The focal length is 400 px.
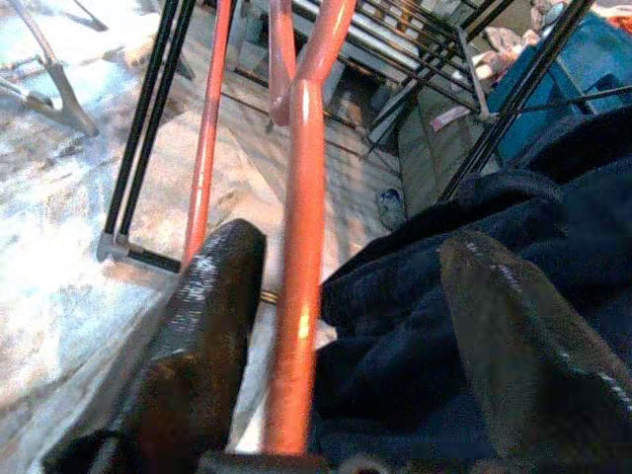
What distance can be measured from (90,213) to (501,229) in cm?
82.4

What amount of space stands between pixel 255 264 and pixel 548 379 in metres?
0.06

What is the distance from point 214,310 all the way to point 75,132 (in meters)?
1.04

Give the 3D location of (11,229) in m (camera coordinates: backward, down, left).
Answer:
(-0.742, -0.008, 0.567)

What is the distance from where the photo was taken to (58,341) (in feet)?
2.21

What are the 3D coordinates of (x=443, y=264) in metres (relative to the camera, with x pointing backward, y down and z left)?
(-0.104, 0.008, -0.033)

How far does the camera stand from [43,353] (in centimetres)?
65.7

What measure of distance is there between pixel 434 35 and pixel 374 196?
0.47 meters

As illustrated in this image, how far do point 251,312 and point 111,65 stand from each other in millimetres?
1141

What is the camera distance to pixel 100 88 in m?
1.02

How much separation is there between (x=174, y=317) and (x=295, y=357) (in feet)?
0.07

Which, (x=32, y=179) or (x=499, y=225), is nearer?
(x=499, y=225)

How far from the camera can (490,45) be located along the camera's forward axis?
1.21m

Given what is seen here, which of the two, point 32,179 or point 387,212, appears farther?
point 387,212

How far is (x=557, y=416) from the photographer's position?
6.1 cm

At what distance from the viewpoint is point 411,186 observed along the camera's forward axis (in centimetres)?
117.7

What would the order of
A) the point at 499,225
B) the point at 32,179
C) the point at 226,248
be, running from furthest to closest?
the point at 32,179 > the point at 499,225 > the point at 226,248

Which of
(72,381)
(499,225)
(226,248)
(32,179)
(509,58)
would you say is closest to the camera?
(226,248)

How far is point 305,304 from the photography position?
77 mm

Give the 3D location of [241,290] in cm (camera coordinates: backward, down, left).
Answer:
(-7.3, 1.0, 1.4)

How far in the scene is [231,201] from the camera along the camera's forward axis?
39.03 inches

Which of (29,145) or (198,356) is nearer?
(198,356)

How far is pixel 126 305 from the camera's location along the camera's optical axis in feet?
2.47
